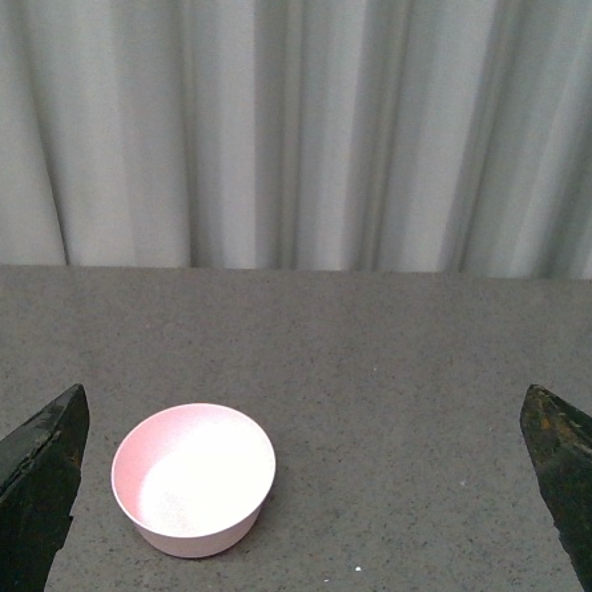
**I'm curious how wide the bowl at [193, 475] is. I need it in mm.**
123 mm

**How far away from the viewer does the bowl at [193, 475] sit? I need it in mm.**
That's 438 mm.

